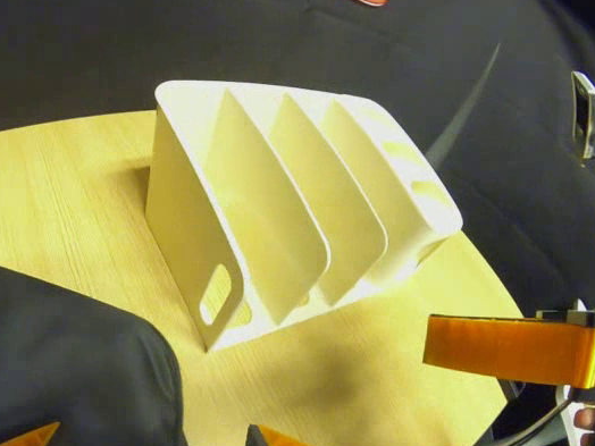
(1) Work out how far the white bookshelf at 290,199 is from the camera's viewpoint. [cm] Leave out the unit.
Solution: 35.3
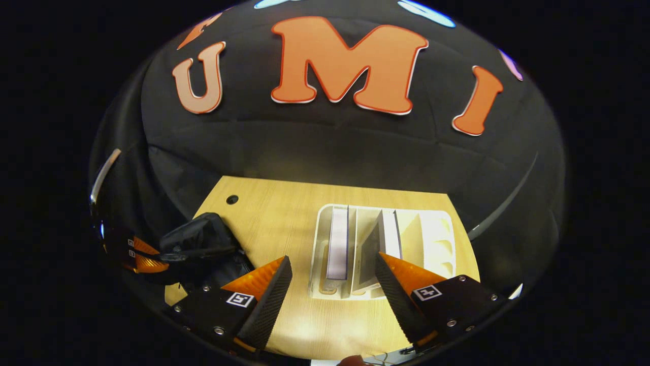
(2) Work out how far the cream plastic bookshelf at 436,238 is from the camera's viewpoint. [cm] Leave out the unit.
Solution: 30.7
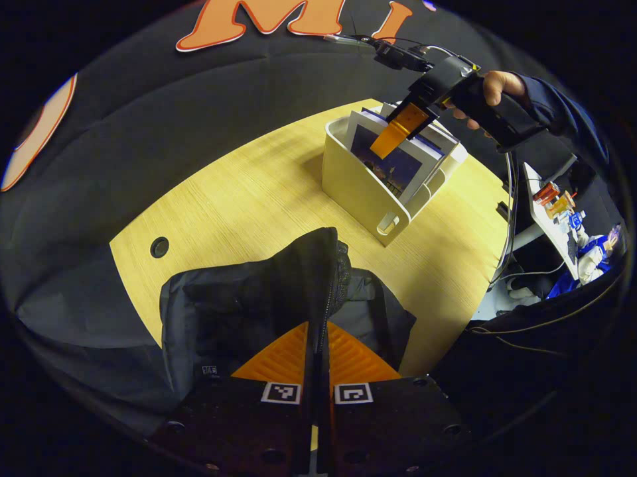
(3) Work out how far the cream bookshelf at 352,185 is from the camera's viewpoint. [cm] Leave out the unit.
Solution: 40.3
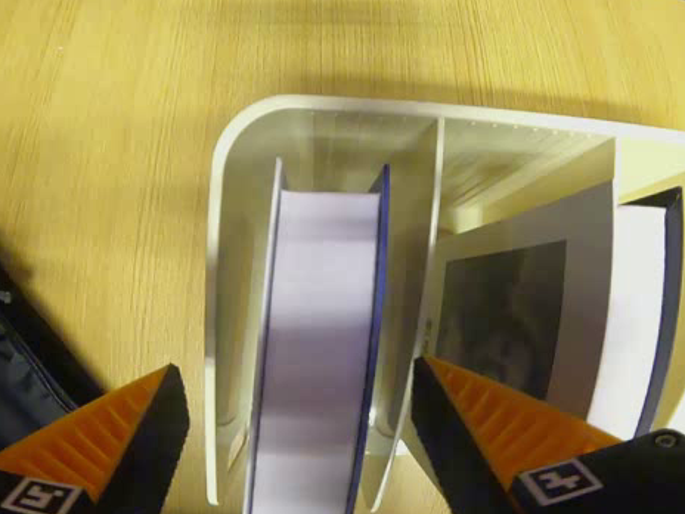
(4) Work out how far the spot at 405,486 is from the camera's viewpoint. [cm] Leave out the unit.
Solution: 38.2
